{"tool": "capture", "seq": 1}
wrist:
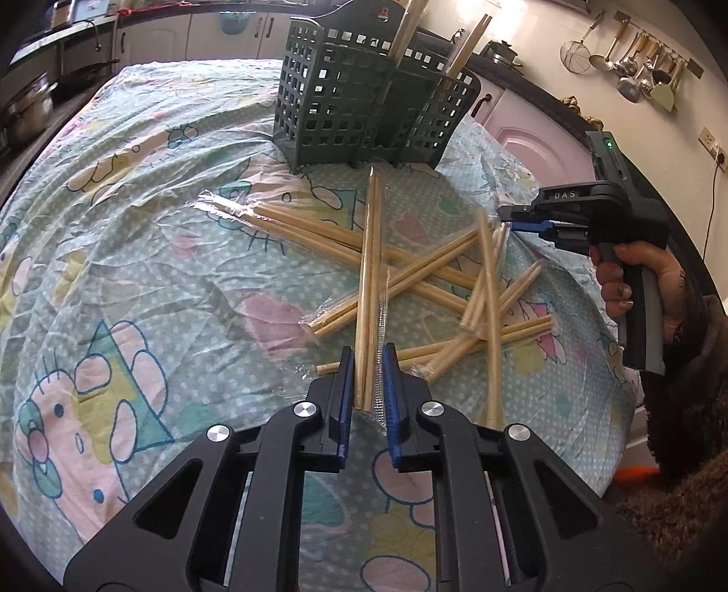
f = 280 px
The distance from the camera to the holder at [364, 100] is 18.3 cm.
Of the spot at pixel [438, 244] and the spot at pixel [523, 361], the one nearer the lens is the spot at pixel [523, 361].
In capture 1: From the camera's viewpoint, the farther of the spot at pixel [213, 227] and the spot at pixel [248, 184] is the spot at pixel [248, 184].
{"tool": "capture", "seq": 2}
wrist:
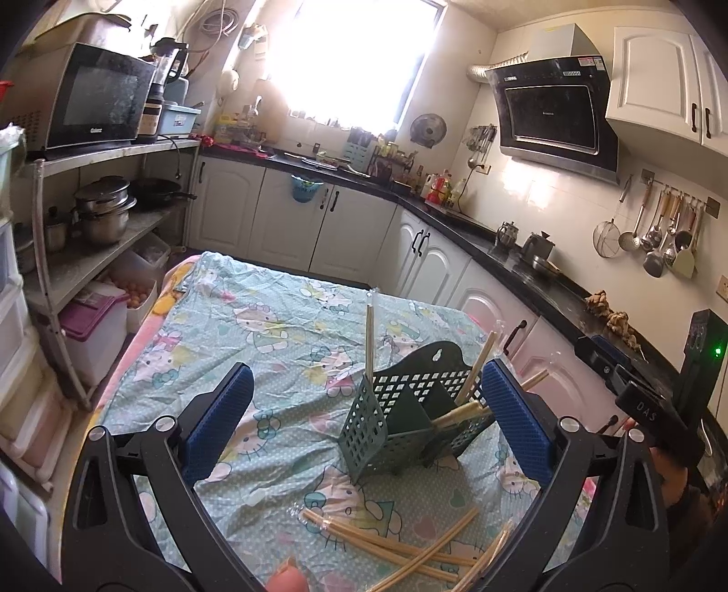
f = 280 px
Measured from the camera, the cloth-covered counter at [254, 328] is 45.3 cm away.
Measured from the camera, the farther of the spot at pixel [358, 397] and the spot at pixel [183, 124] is the spot at pixel [183, 124].
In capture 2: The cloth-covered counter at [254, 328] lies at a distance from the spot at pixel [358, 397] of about 25.1 cm.
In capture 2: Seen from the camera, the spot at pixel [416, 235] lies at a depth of 143.5 cm.
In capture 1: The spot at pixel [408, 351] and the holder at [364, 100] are 18.5 cm apart.
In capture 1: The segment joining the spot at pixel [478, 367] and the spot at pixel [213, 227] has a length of 18.0 cm.
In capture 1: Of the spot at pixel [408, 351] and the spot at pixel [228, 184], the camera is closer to the spot at pixel [408, 351].
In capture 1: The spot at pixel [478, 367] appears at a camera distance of 15.2 cm.
